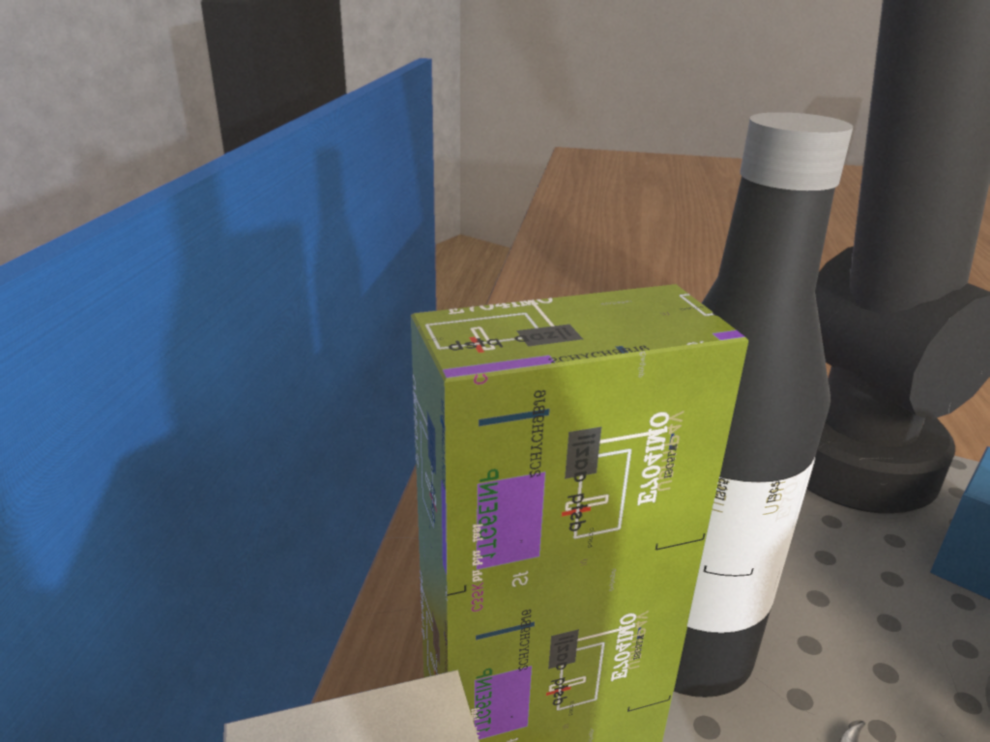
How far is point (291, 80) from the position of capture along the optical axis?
1.593 m

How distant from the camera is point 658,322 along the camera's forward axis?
0.217m

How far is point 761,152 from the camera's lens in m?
0.227

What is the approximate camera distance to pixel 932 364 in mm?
376

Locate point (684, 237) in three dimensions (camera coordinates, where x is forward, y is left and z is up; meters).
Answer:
(0.834, -0.211, 0.149)

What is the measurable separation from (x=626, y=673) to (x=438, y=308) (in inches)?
102.72

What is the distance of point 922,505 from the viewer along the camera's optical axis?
42.4 cm

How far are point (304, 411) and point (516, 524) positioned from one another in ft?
2.046

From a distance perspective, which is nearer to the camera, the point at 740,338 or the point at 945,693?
the point at 740,338

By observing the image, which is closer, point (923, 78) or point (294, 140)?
point (923, 78)

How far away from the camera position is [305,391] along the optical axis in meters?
0.801

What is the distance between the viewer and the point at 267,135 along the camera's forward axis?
0.690 metres

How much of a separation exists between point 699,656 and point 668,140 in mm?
2729

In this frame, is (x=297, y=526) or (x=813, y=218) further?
(x=297, y=526)

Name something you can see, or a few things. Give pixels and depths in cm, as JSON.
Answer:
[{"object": "bottle", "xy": [769, 390], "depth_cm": 24.8}]

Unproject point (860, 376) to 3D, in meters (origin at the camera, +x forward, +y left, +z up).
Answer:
(0.411, -0.201, -0.003)

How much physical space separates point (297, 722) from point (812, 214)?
0.215m

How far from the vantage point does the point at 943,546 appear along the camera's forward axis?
0.375m
